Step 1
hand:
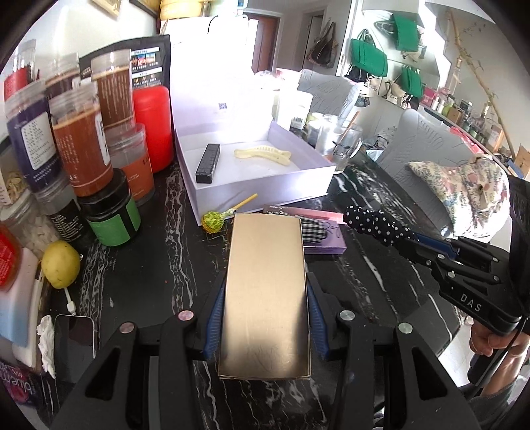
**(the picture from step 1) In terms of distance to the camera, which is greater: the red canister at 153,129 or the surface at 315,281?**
The red canister at 153,129

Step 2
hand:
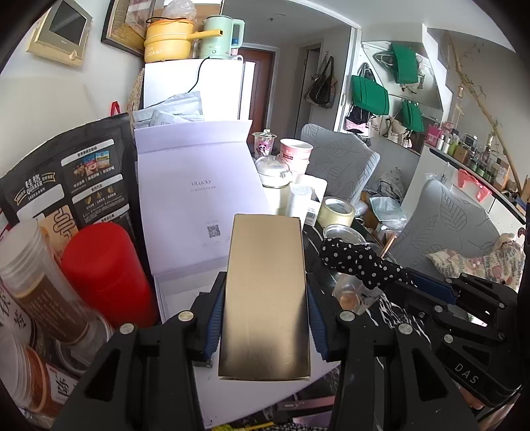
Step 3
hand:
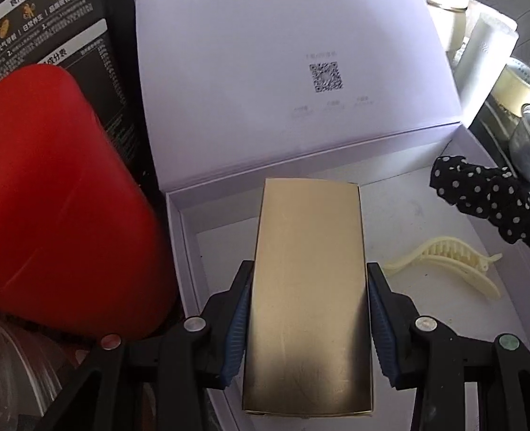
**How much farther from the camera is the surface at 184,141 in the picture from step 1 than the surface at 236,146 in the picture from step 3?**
212 millimetres

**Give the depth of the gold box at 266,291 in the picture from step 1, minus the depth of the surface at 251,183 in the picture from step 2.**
-270 millimetres

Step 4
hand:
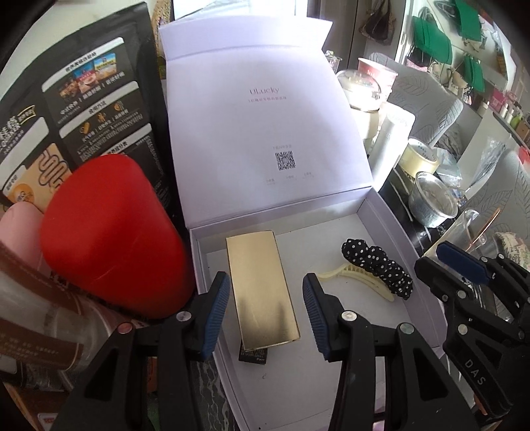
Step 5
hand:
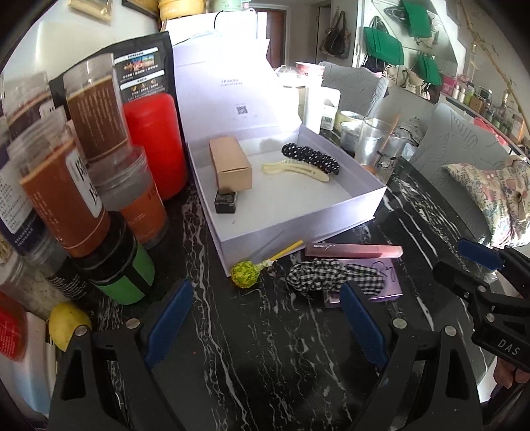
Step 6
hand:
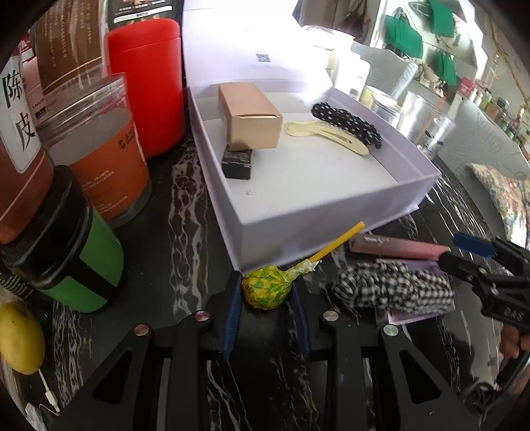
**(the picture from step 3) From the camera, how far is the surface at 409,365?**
64 millimetres

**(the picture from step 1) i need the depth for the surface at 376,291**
221 millimetres

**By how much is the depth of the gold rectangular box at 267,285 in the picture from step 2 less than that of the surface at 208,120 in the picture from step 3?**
52 millimetres

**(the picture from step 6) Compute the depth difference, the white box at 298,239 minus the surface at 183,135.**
-91 millimetres

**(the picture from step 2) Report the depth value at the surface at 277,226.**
129 millimetres

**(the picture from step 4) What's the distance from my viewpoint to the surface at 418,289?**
173 millimetres

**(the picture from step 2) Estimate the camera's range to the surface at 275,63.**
2801 millimetres

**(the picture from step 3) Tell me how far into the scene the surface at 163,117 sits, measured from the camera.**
154 millimetres

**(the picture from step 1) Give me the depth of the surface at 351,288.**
222 millimetres

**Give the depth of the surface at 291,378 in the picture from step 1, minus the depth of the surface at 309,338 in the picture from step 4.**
-104 millimetres

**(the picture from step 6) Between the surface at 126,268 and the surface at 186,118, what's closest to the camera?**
The surface at 126,268

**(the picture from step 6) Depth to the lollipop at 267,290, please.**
105 millimetres

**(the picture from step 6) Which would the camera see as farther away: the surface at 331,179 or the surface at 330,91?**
The surface at 330,91

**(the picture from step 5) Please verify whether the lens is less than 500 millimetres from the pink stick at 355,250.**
Yep

